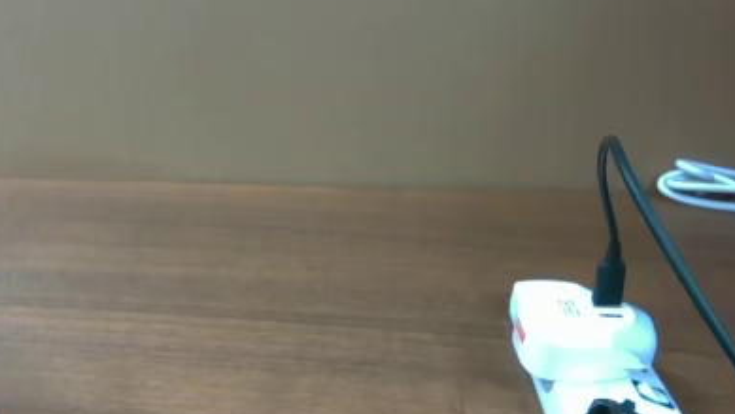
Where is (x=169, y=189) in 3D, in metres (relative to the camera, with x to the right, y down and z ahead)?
(-0.206, -0.018, 0.615)

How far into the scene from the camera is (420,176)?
2.140 ft

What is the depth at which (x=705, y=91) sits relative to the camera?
629 millimetres

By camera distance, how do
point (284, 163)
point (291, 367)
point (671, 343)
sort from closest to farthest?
point (291, 367)
point (671, 343)
point (284, 163)

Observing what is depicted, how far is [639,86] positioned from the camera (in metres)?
0.62

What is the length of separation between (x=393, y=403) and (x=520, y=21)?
385 millimetres

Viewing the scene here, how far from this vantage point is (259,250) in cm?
51.6

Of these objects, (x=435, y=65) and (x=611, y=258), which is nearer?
(x=611, y=258)

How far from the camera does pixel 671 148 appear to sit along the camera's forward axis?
0.65 m

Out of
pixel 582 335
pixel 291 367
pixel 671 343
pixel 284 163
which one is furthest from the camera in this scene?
pixel 284 163

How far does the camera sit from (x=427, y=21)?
1.913 ft

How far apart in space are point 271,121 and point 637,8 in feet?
1.16

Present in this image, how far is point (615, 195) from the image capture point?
0.65m

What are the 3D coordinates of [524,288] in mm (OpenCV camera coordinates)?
(94, 50, 392)

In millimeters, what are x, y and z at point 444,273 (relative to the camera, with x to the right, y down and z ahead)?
(59, 52, 498)

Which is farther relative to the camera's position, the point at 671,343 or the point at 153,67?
the point at 153,67

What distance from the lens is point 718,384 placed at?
1.312 ft

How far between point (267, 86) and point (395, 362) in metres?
0.32

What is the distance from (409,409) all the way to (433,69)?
1.151ft

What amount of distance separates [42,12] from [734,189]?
688 mm

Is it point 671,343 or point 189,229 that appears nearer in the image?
point 671,343

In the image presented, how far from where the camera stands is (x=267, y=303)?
447mm

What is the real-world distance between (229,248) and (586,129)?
372 millimetres
